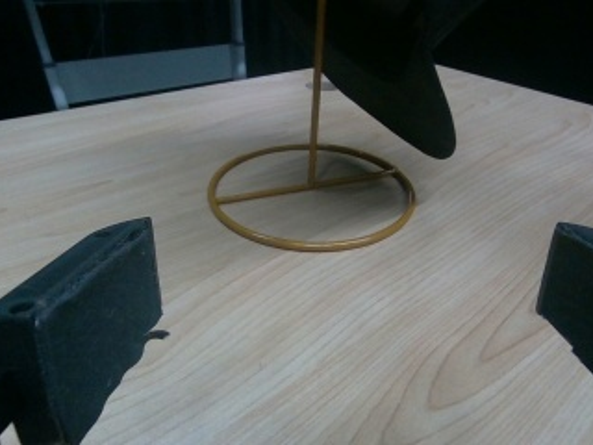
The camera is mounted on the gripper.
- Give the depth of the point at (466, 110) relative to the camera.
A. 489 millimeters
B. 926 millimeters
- A
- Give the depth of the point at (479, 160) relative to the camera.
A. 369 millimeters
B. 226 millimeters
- A
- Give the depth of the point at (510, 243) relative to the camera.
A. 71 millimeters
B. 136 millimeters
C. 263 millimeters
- C
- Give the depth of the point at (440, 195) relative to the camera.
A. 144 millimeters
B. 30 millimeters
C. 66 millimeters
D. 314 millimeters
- D
